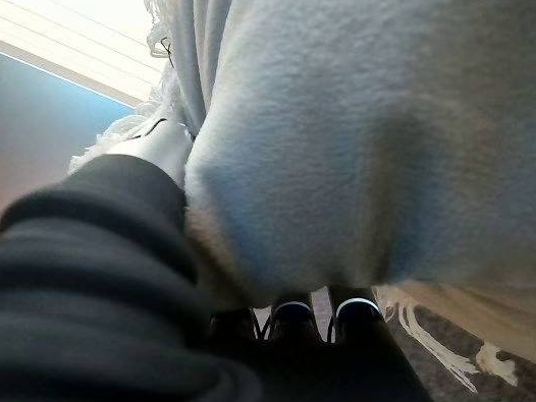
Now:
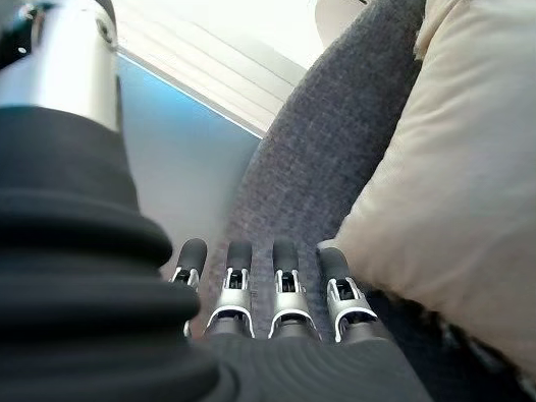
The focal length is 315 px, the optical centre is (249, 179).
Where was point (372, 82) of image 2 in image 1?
hidden
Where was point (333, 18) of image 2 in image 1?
hidden
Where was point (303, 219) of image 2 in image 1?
hidden
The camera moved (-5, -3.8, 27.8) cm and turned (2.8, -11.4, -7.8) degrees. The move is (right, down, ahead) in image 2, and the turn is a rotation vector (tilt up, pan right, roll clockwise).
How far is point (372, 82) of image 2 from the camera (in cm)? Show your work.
Same point in image 1: hidden, so can't triangulate
Estimated depth ≈ 47.5 cm
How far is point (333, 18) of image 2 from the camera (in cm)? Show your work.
Same point in image 1: hidden, so can't triangulate
Estimated depth ≈ 144.6 cm
